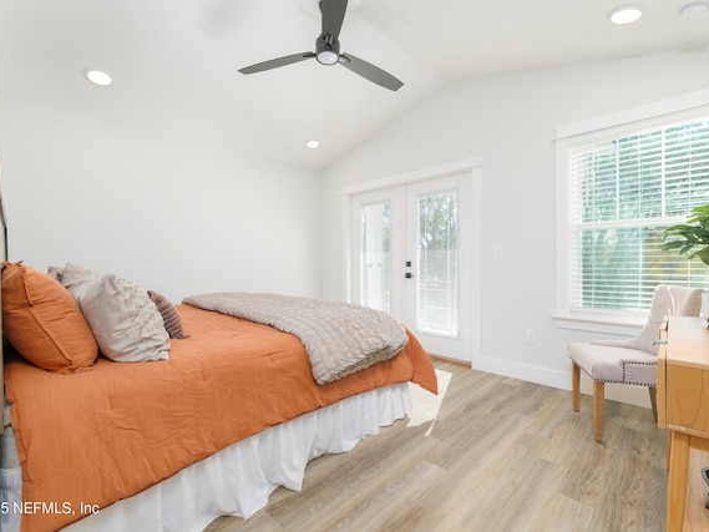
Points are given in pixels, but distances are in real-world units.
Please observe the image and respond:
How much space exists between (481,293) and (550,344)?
2.34 feet

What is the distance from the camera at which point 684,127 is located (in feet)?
7.42

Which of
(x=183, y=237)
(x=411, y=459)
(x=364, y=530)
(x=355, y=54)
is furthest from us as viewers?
(x=183, y=237)

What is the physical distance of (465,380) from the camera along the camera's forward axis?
117 inches

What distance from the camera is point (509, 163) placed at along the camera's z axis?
120 inches

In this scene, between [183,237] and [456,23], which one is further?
[183,237]

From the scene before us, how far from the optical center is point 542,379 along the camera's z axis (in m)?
2.85

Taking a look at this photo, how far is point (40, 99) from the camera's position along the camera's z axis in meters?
2.85

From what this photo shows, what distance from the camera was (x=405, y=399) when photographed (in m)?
2.26

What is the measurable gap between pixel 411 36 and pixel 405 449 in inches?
114

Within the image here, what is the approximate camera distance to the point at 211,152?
3854mm

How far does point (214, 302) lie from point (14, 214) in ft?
5.82

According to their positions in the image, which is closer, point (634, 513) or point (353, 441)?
point (634, 513)

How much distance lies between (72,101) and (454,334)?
157 inches

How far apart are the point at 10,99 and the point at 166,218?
4.51ft

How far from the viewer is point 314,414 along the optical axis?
1770 millimetres

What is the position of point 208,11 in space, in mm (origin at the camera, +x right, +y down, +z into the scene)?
(-983, -1720, 2372)

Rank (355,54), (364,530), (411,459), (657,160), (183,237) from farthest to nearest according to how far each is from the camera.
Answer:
(183,237) > (355,54) > (657,160) > (411,459) > (364,530)

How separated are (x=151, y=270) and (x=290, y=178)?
2.02 metres

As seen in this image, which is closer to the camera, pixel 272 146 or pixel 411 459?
pixel 411 459

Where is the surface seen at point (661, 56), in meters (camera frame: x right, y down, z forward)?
(2.08, -1.42, 2.30)

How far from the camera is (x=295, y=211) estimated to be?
466cm

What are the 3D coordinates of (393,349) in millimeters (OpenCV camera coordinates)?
(225, 481, 1997)
